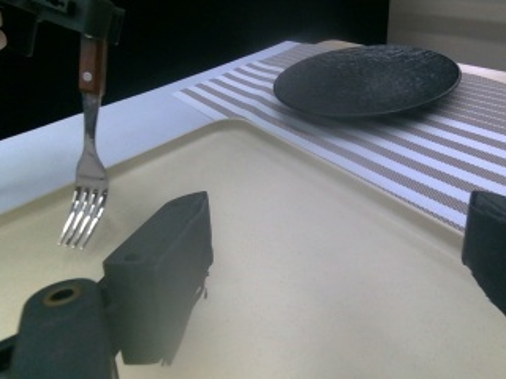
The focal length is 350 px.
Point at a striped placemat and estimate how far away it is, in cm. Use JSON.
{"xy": [503, 139], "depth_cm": 29.3}
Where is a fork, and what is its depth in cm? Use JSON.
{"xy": [90, 185], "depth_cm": 25.2}
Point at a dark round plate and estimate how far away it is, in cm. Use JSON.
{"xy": [369, 81], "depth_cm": 40.9}
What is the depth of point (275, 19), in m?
0.90
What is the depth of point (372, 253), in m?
0.21
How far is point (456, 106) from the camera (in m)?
0.35
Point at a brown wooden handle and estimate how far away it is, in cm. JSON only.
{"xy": [94, 46], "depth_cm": 21.4}
